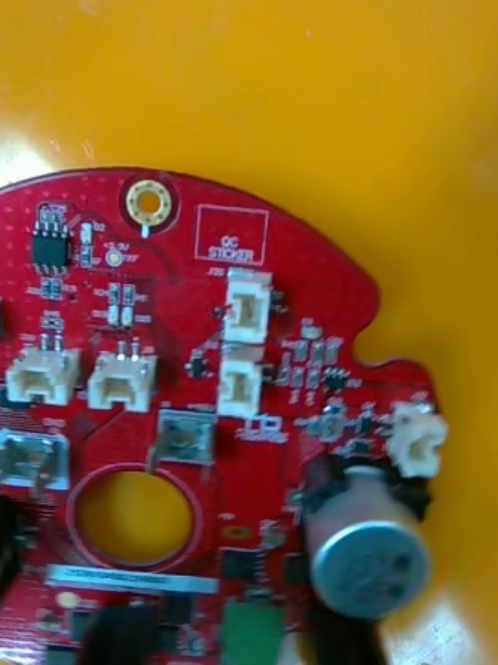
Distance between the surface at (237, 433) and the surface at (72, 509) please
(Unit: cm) Approx. 3.0 centimeters.
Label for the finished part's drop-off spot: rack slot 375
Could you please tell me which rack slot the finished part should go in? The finished part should go in rack slot 375.
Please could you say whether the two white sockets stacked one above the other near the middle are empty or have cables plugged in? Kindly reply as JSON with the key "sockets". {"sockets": "empty"}
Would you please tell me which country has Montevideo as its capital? Montevideo is the capital of Uruguay.
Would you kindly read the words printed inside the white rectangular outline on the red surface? QC STICKER
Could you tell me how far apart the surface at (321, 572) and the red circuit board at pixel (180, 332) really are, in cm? Approx. 3.8 centimeters.
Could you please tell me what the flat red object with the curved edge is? A circuit board
